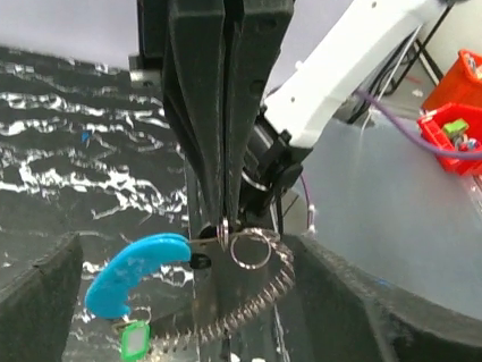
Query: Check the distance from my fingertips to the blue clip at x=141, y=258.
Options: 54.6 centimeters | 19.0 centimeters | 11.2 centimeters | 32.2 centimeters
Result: 11.2 centimeters
